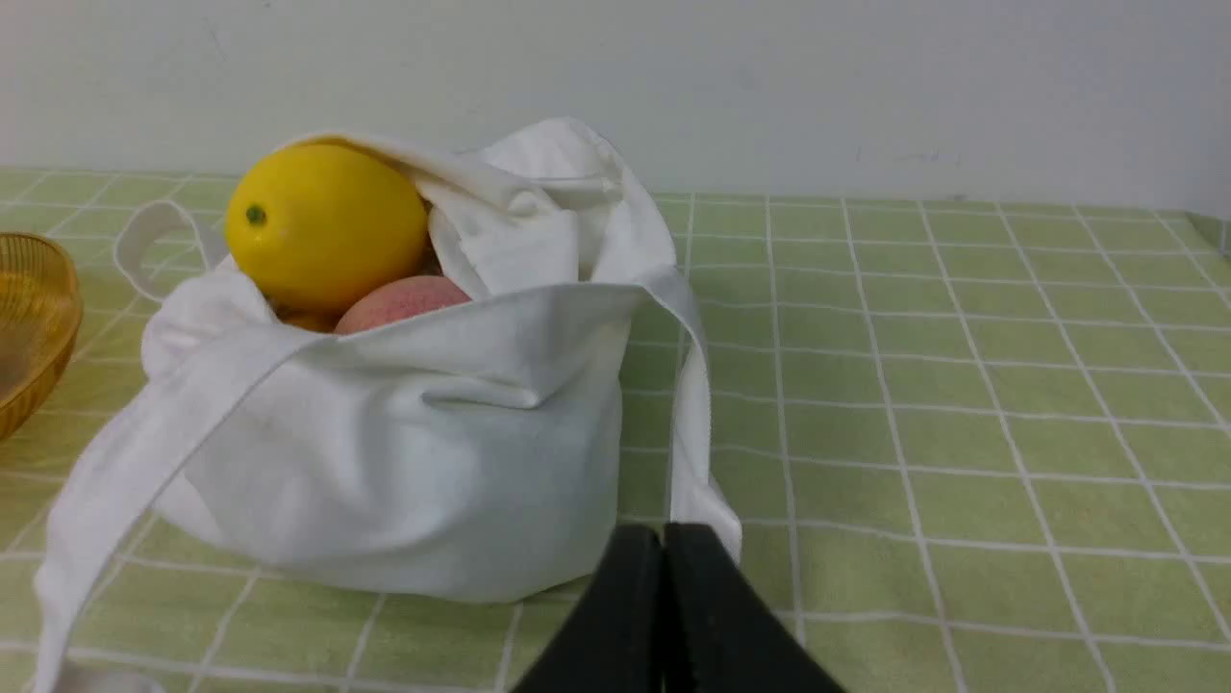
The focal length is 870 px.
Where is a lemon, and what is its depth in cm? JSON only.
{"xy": [327, 215], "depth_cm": 32.2}
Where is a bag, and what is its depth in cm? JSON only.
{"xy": [387, 458], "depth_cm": 24.5}
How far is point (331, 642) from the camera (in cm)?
29.1
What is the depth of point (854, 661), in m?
0.291
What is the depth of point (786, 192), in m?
0.584
